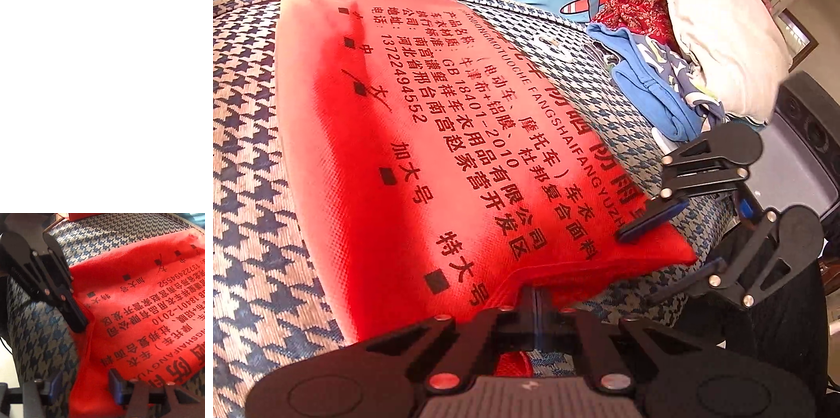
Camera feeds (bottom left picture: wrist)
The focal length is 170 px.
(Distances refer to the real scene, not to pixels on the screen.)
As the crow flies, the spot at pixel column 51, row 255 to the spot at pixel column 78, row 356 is 13.9 centimeters.
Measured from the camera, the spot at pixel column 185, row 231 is 31.2 centimeters away.
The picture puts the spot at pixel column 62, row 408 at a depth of 16.0 centimeters.
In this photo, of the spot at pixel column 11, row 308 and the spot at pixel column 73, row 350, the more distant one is the spot at pixel column 11, row 308.
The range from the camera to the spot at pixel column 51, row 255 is 21.2 centimeters.
